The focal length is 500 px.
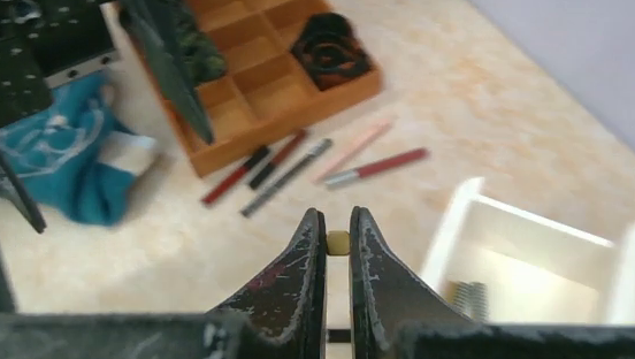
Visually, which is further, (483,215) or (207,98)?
(207,98)

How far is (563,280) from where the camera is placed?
0.371m

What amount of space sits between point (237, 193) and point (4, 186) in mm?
367

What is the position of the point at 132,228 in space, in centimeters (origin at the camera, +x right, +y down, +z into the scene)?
(-20.9, 5.5, 58.9)

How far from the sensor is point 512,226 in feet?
1.130

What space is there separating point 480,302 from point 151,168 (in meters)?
0.427

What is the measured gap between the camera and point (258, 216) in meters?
0.587

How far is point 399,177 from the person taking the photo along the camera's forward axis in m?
0.603

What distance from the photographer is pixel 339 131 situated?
63.8 centimetres

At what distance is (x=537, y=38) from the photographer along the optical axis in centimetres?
65.9

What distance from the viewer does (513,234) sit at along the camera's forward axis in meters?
0.353

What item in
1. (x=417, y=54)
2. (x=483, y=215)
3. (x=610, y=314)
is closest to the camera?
(x=610, y=314)

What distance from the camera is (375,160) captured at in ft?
2.018

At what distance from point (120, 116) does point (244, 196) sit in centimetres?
20.8

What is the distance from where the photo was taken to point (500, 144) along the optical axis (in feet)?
2.027

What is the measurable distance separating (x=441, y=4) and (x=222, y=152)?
16.17 inches

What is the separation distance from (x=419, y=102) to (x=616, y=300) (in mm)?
416

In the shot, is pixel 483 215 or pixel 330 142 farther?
pixel 330 142

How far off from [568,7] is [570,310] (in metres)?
0.407

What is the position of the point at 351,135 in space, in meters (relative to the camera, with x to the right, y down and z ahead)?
(0.044, -0.057, 0.635)

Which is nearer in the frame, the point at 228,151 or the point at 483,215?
the point at 483,215

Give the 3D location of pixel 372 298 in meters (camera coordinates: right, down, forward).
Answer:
(0.009, 0.019, 0.083)

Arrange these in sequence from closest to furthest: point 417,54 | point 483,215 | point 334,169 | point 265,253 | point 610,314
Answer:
point 610,314, point 483,215, point 265,253, point 334,169, point 417,54
